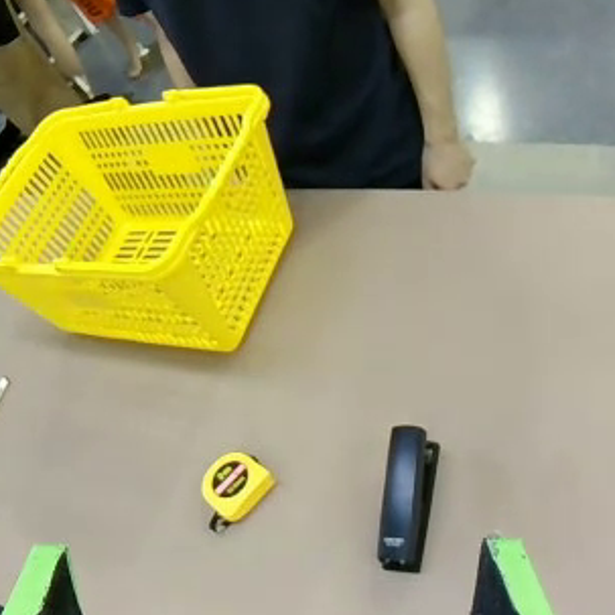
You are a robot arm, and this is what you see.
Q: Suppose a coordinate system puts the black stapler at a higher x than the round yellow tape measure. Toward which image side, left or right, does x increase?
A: right
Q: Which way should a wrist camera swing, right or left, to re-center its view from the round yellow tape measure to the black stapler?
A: right
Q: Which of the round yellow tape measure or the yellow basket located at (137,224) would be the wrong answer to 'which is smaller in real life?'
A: the yellow basket
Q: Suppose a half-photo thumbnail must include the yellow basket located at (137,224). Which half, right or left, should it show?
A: left
